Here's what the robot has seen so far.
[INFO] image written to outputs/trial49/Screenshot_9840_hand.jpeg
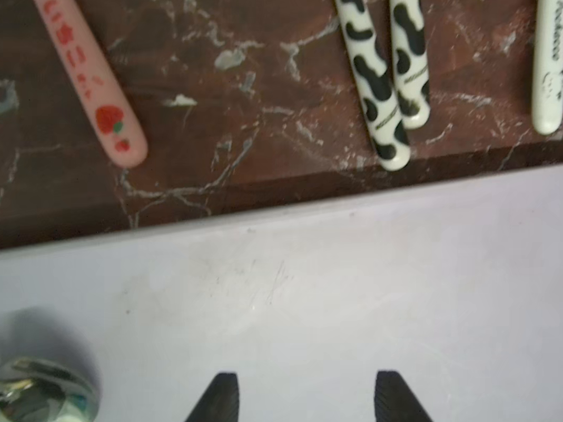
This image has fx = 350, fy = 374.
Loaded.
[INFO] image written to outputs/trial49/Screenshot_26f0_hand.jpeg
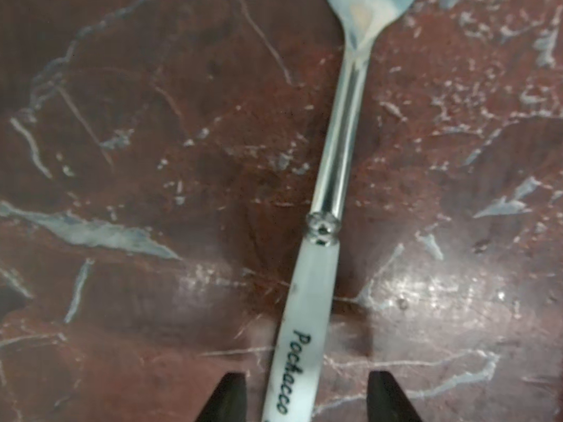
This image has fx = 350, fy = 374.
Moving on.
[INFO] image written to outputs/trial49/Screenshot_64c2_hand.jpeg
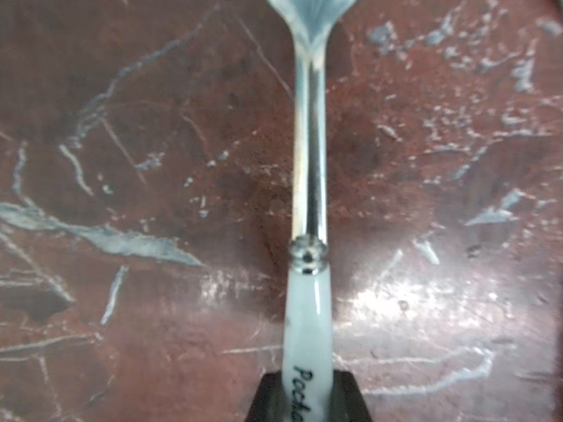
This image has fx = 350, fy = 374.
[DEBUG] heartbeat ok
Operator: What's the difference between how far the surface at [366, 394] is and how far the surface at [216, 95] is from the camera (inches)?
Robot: 1.2
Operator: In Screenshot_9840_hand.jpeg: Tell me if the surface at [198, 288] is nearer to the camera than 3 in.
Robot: No
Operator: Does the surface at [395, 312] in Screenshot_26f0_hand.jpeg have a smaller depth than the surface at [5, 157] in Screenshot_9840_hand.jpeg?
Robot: Yes
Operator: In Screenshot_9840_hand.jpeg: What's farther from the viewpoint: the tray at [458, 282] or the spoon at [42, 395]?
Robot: tray
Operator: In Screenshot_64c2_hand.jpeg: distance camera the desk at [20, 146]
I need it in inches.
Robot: 4.0
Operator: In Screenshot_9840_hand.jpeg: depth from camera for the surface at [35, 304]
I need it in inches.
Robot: 6.5
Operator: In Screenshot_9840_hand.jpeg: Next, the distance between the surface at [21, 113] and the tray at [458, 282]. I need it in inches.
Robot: 8.5
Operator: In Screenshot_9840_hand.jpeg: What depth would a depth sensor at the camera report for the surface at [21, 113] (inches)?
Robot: 5.8
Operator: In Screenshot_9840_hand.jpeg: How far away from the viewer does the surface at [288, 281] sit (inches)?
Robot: 6.9
